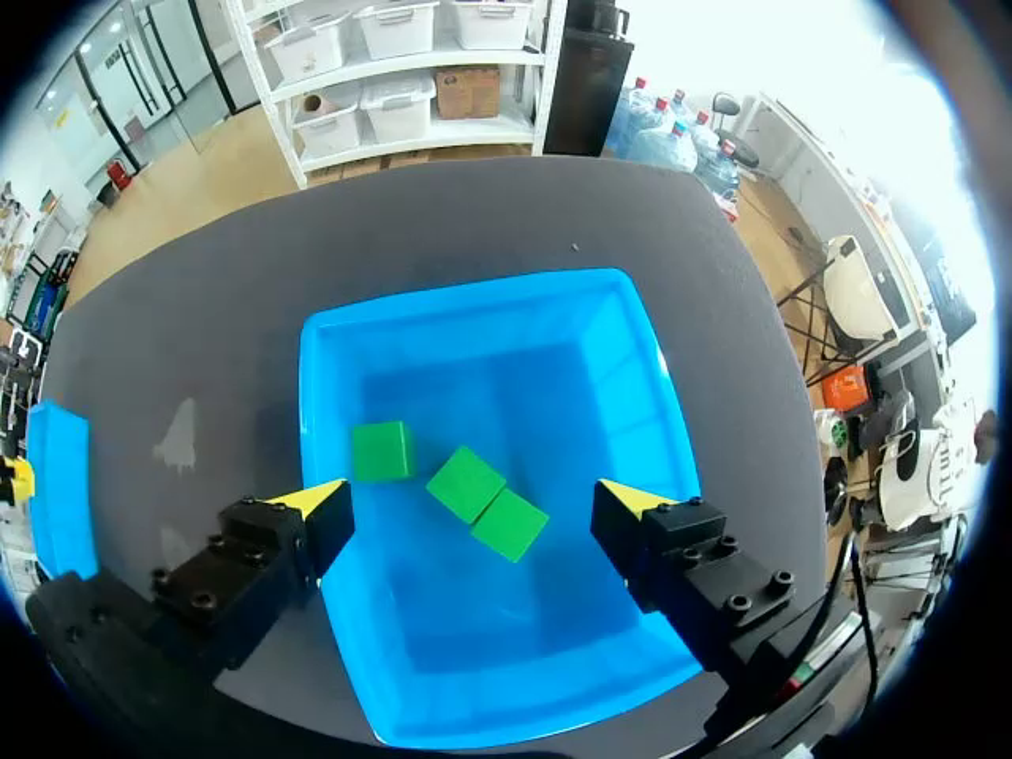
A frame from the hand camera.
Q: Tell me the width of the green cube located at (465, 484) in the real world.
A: approximately 2.9 cm
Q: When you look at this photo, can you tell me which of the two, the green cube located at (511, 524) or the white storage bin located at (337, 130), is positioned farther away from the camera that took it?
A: the white storage bin
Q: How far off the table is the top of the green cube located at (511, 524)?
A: approximately 3.8 cm
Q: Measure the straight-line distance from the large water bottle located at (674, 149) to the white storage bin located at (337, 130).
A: approximately 130.8 cm
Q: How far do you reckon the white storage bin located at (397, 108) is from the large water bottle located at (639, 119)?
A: approximately 97.6 cm
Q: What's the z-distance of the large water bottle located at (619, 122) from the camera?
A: approximately 110.2 cm
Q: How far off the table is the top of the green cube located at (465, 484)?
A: approximately 3.9 cm
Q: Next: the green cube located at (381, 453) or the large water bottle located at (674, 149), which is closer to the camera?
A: the green cube
